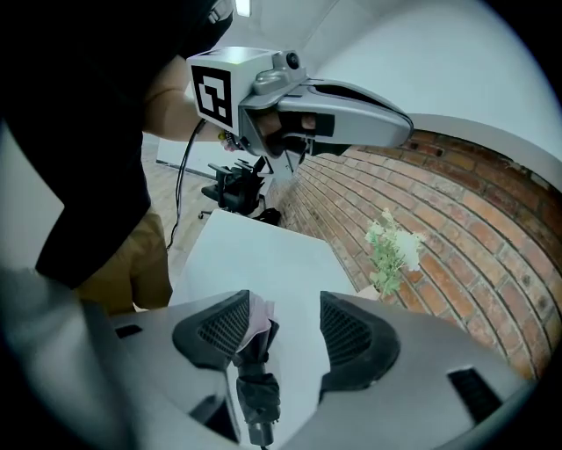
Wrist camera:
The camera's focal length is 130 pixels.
Input: How far does the point at <169, 144> lie from the point of view of this shot?
Output: 1747 millimetres
Input: Looking at this photo, what's the depth of the point at <187, 213>?
Output: 1401 millimetres
Input: From this vantage point, how far off is the white-flowered plant?
Output: 309 millimetres
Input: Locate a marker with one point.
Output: Not in frame
